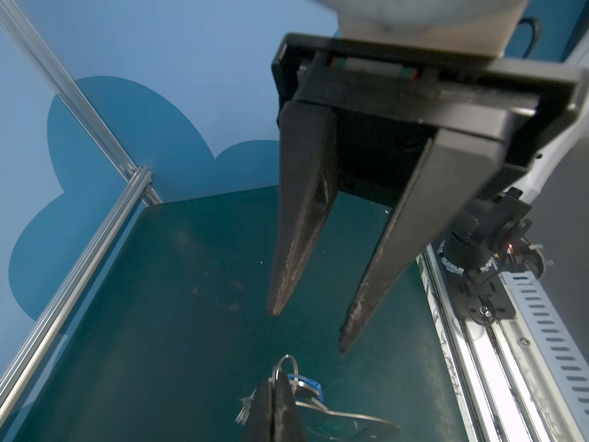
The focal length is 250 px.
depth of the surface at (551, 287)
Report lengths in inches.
Roughly 15.5 in
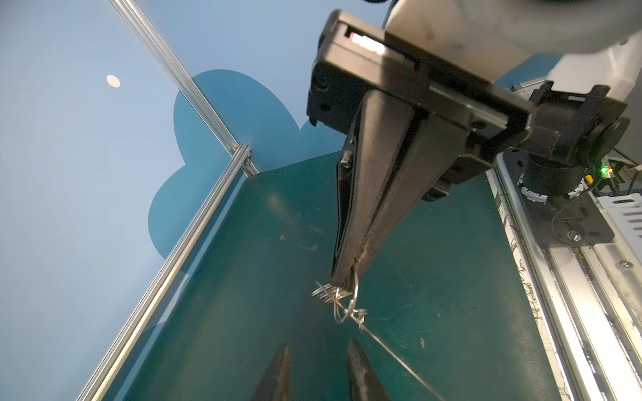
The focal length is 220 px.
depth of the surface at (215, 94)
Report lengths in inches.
Roughly 25.4 in
